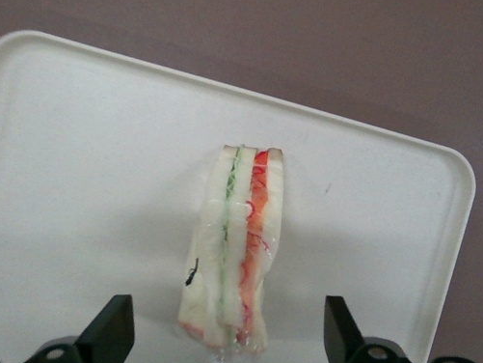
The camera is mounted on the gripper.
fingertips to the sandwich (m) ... 0.05
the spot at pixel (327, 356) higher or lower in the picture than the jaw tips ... lower
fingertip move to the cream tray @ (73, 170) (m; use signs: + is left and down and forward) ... [0.12, -0.04, 0.12]
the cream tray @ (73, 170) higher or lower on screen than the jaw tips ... higher
